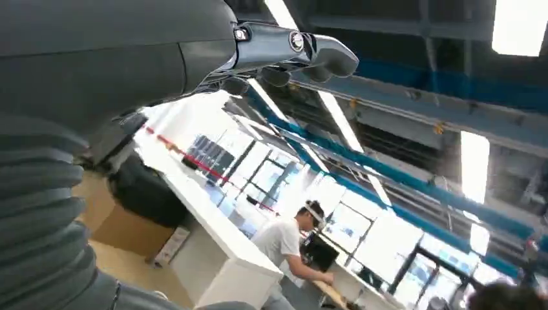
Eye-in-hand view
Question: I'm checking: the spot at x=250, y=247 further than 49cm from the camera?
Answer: yes

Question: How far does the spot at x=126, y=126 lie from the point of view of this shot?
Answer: 45.0in

